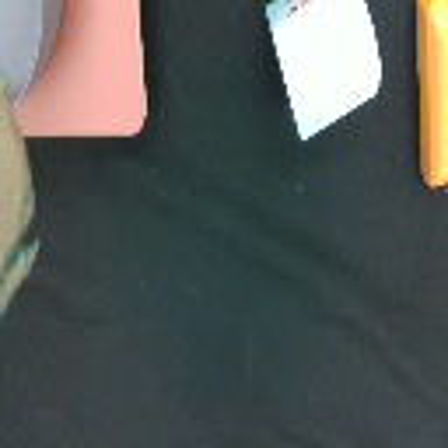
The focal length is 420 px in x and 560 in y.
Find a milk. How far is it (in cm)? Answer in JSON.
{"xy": [327, 61], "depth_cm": 23.5}
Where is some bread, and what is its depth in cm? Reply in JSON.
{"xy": [435, 96], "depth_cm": 29.1}
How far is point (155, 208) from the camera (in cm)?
32.6
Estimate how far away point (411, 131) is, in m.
0.310
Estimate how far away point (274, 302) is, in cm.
35.4
